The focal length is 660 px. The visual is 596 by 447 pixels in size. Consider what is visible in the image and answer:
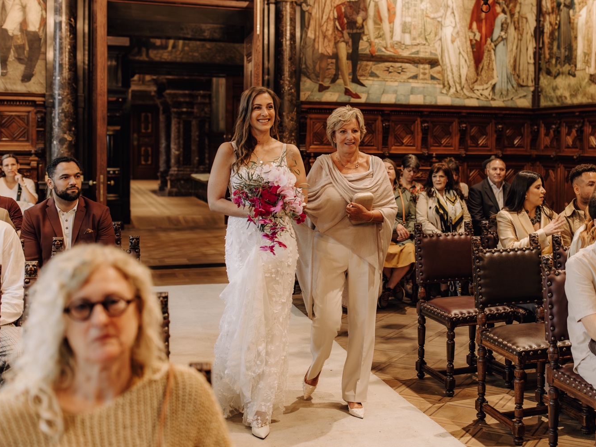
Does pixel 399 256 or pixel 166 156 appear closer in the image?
pixel 399 256

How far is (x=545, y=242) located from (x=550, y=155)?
17.2 feet

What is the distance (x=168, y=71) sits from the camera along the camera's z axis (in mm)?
14341

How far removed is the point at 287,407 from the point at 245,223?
1.21m

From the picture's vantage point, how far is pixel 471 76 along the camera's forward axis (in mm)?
9799

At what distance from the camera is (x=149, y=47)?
13.6 m

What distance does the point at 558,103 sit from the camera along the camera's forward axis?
967 centimetres

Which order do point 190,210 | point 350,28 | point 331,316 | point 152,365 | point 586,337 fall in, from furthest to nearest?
point 190,210, point 350,28, point 331,316, point 586,337, point 152,365

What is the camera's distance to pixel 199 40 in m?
10.8

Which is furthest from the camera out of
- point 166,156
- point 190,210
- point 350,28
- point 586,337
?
point 166,156

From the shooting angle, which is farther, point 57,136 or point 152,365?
point 57,136

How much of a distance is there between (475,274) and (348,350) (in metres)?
0.91

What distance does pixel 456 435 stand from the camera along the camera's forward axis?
375 centimetres

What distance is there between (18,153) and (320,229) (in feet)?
19.0

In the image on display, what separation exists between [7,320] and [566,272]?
9.38 ft

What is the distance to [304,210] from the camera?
12.8 ft

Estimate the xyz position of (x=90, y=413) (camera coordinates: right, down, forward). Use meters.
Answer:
(-0.46, 0.42, 1.45)

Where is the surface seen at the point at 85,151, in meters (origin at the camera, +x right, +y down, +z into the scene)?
(-2.68, -0.90, 8.31)

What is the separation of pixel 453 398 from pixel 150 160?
87.9 feet

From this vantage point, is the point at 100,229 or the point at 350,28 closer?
the point at 100,229

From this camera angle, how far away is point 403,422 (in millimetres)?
3885

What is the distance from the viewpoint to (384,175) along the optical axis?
406cm

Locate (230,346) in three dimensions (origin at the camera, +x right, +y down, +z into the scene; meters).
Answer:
(-0.38, 0.70, 3.74)
